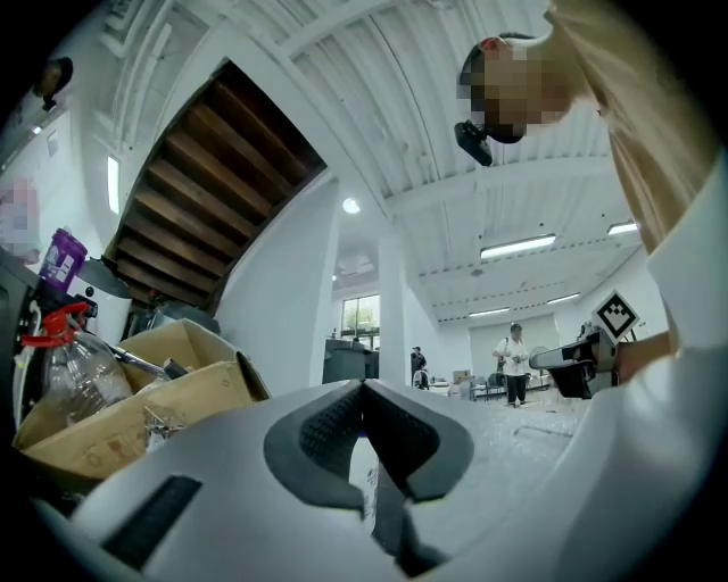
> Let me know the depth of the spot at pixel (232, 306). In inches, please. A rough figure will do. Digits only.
60
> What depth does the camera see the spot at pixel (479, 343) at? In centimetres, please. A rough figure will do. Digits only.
457
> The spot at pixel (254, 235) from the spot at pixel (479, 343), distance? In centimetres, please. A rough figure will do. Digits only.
597
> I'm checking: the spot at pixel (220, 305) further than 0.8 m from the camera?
yes
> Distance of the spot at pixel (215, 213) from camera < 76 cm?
no
